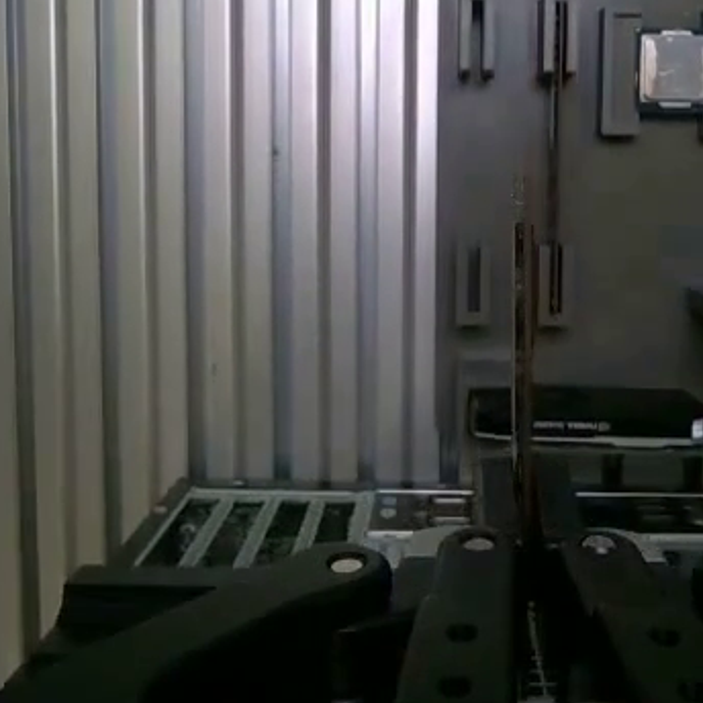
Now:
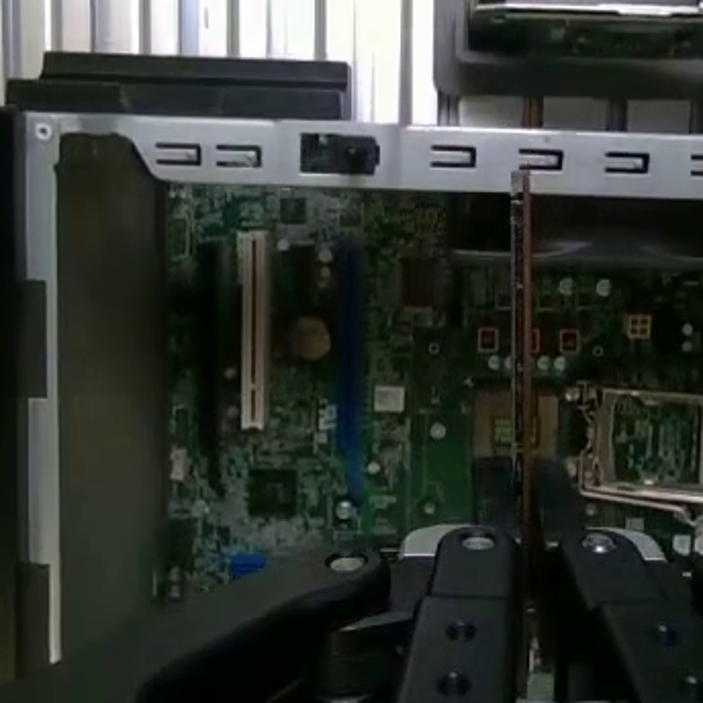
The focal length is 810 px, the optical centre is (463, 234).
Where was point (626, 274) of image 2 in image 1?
hidden
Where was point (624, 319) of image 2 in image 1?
hidden
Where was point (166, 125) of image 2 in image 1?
out of view
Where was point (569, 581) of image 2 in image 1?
on the gripper
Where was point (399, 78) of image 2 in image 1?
[400, 421]
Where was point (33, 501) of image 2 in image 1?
out of view
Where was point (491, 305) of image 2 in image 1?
hidden
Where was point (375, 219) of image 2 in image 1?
hidden
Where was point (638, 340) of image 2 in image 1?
hidden
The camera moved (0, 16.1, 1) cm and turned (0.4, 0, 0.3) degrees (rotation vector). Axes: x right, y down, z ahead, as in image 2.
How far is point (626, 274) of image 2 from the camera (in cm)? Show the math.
Match in image 1: hidden, so can't triangulate
Depth ~ 36.7 cm
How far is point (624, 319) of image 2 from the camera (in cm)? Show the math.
Match in image 1: hidden, so can't triangulate
Depth ~ 36.9 cm
